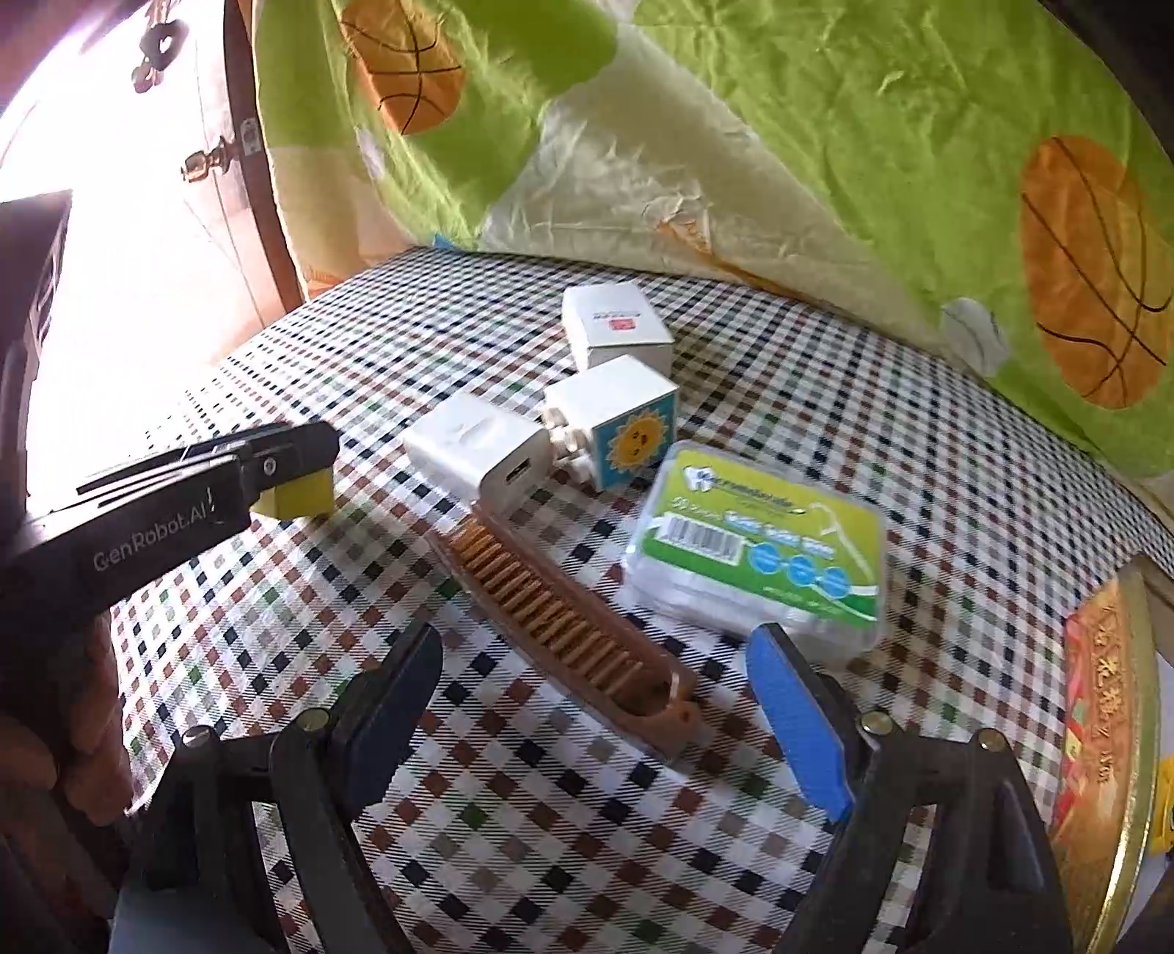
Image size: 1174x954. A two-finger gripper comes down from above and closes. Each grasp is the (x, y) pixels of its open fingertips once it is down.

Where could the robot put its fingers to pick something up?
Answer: [[429, 587], [533, 523]]

